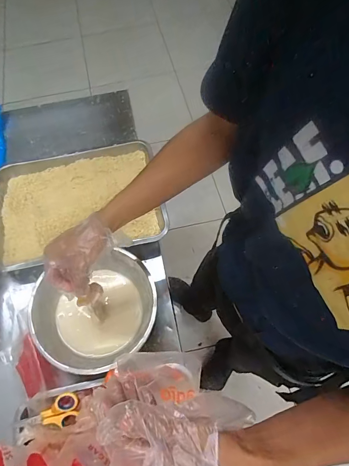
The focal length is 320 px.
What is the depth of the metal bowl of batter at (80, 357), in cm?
61.5
